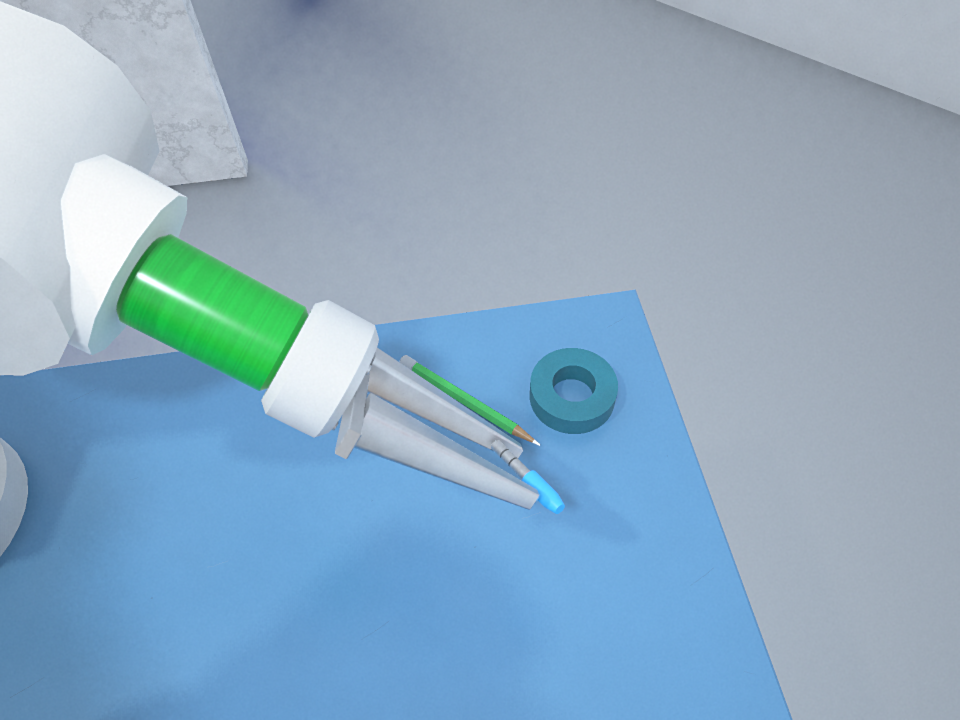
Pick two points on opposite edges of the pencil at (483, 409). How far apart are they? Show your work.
True span ≈ 12.7 cm
Opposite edges: (401, 358), (539, 444)
Span in pixels = √((539 − 401)² + (444 − 358)²) = 163 px
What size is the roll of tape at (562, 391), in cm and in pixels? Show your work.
True span ≈ 6.4 cm
Opposite edges: (530, 391), (617, 391)
Span in pixels = 617 − 530 = 87 px
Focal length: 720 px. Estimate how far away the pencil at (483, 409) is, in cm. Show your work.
Distance from the camera = focal length × true span / span in pixels = 720 × 12.7 / 163 = 56.1 cm
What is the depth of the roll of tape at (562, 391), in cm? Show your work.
Distance from the camera = focal length × true span / span in pixels = 720 × 6.4 / 87 = 53.0 cm
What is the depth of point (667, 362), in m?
1.652
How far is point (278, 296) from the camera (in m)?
0.338
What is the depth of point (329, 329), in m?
0.329
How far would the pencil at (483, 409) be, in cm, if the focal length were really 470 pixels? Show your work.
Distance from the camera = focal length × true span / span in pixels = 470 × 12.7 / 163 = 36.6 cm
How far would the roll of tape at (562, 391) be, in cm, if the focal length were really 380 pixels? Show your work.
Distance from the camera = focal length × true span / span in pixels = 380 × 6.4 / 87 = 28.0 cm
